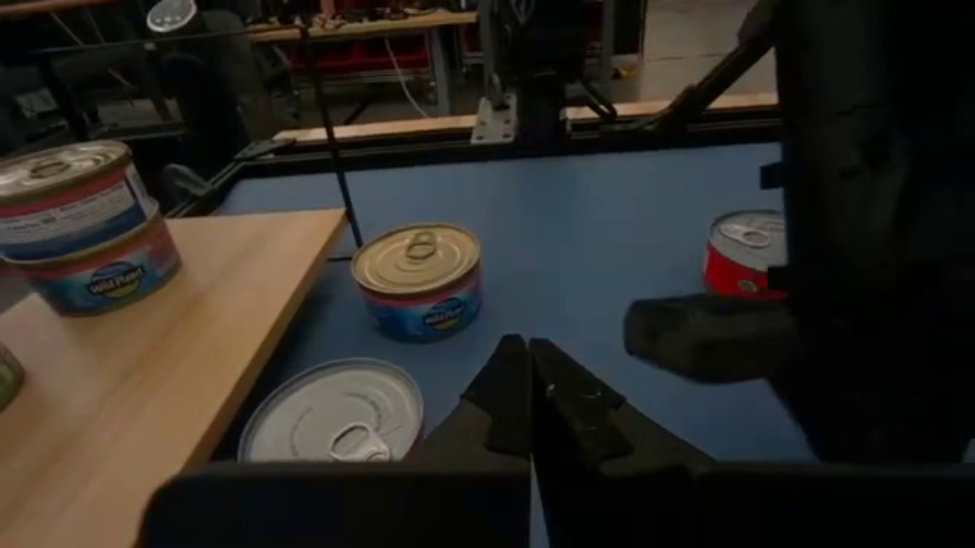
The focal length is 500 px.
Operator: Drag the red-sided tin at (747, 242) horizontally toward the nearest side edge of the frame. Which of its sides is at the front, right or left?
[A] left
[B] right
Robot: B
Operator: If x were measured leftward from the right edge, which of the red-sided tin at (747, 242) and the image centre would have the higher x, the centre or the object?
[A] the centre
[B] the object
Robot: A
